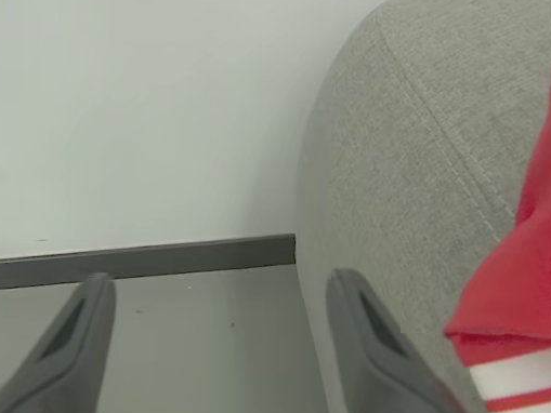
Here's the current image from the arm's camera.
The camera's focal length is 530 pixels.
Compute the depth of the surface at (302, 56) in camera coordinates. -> 43.9 centimeters
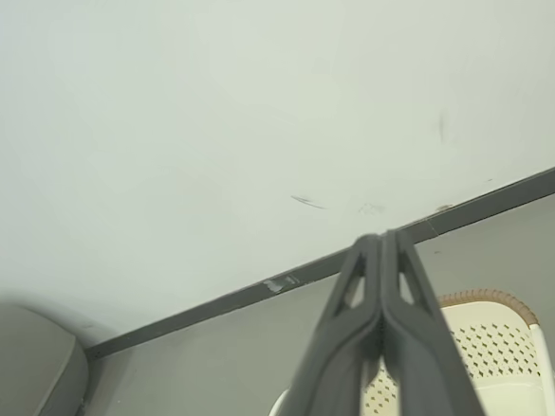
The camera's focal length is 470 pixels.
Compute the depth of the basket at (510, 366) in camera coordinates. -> 46.7 centimeters
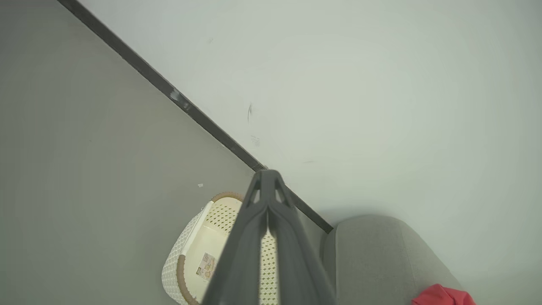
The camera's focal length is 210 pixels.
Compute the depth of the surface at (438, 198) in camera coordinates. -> 63.8 centimeters
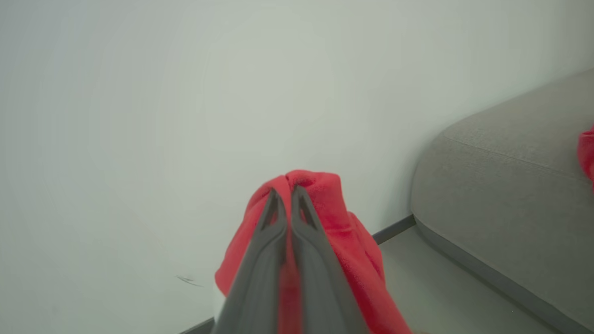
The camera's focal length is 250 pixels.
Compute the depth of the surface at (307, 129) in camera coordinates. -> 42.7 centimeters
